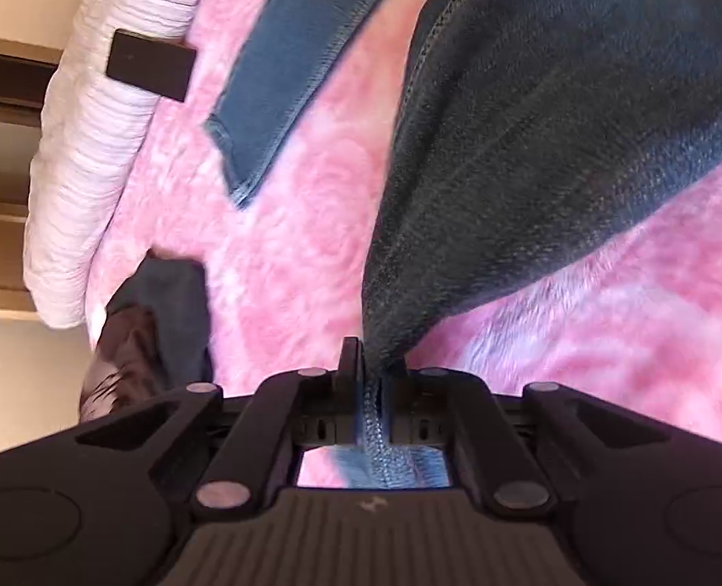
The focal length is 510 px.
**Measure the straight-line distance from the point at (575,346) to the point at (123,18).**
About 722 mm.

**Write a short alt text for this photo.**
A black gripper grasps dark denim fabric above a fluffy pink blanket.

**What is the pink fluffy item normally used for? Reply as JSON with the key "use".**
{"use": "keeping warm in bed"}

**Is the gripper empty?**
No, it's holding fabric.

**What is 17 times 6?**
102

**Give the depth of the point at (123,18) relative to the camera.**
Its depth is about 603 mm.

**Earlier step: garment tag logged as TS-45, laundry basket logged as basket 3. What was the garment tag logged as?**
TS-45

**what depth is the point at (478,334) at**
Roughly 247 mm.

